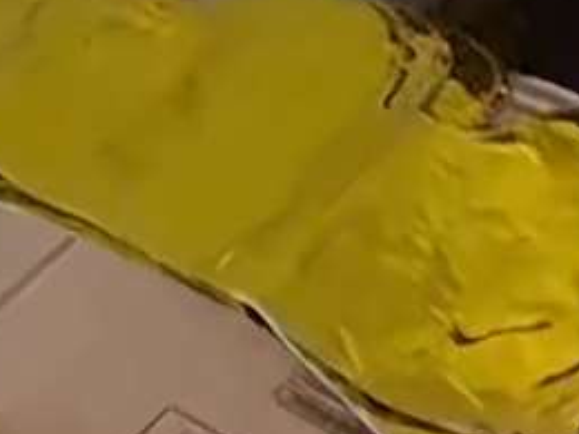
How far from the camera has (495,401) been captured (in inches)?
17.23

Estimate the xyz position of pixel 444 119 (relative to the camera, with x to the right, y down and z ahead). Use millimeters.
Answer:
(65, -41, 540)

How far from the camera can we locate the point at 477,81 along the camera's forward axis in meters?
0.57

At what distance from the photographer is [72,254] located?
0.47 meters

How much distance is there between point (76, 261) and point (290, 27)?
0.17 m

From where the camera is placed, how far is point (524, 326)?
46.3 cm

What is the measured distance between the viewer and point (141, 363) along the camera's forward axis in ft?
1.45

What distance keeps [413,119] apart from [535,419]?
15.7cm

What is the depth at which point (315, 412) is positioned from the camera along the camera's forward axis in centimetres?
42.6

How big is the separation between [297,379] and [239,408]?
23 mm

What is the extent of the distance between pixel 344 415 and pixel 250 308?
53 millimetres

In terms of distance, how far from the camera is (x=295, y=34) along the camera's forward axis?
582mm

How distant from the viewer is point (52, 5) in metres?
0.59

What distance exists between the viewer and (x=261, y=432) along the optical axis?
419 mm

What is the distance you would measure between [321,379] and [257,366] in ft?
0.07

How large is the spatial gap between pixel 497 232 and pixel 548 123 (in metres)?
0.07

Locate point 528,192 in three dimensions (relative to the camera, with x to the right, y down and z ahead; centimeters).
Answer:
(9.5, -1.0, 50.8)

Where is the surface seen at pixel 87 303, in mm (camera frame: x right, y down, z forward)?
(-71, 31, 461)
